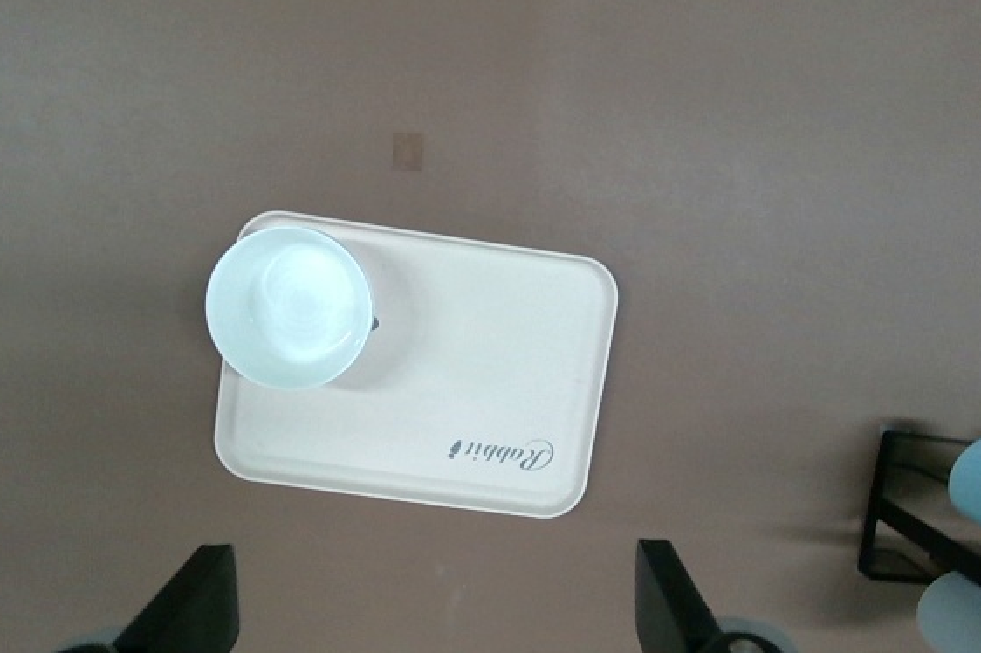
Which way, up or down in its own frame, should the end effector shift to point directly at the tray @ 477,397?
down
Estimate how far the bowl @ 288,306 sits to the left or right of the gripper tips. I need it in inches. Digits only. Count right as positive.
-5.5
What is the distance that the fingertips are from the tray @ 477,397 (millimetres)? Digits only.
397
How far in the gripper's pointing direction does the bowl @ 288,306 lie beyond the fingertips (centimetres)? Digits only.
36.6
